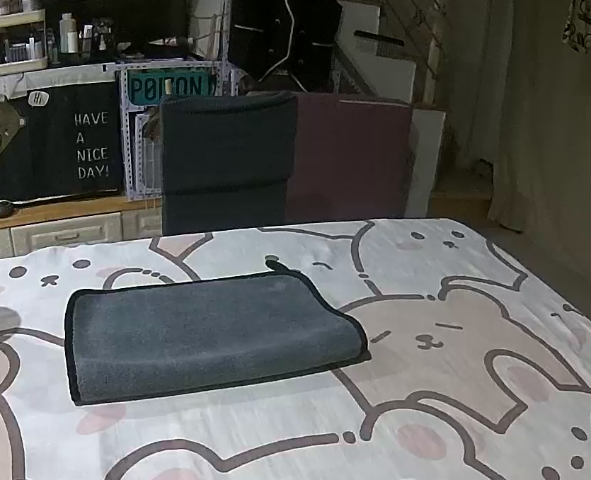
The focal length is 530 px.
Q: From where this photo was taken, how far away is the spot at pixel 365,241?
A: Approximately 32.7 inches
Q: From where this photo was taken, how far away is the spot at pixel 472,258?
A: Approximately 32.7 inches
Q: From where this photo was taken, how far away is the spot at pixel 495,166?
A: Approximately 126.9 inches
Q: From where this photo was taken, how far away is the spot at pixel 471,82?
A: Approximately 124.6 inches
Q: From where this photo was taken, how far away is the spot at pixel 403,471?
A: Approximately 16.4 inches
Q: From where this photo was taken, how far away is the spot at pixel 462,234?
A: Approximately 36.1 inches
